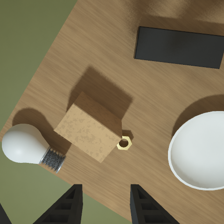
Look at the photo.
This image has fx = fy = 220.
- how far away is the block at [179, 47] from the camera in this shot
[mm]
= 230
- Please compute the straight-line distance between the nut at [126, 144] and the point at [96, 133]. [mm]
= 72
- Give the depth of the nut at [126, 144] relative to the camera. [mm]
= 283
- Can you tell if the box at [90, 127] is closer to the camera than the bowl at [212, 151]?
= yes
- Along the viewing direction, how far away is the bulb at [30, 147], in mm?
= 248
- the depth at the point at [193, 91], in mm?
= 265
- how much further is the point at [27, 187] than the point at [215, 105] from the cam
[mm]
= 46
